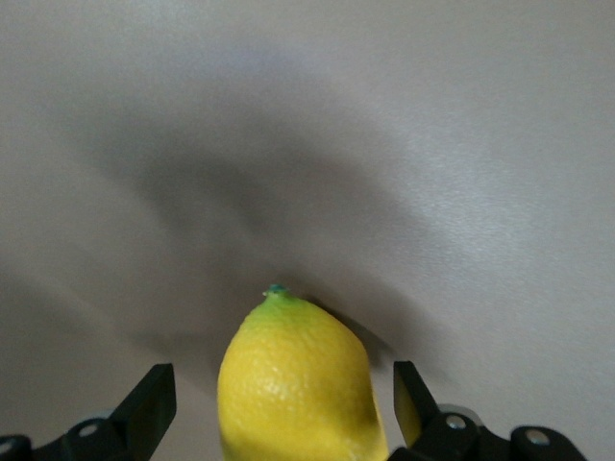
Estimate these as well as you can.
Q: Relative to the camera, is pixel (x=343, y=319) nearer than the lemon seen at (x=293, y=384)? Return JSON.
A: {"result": false}
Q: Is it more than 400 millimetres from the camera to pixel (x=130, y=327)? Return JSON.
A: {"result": false}
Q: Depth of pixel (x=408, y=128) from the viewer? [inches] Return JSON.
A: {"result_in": 6}
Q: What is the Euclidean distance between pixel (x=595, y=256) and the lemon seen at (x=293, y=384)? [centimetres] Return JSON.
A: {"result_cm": 13}
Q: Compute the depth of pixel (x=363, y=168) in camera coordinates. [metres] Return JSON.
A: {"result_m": 0.15}
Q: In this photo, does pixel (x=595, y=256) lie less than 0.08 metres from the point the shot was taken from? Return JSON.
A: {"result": false}
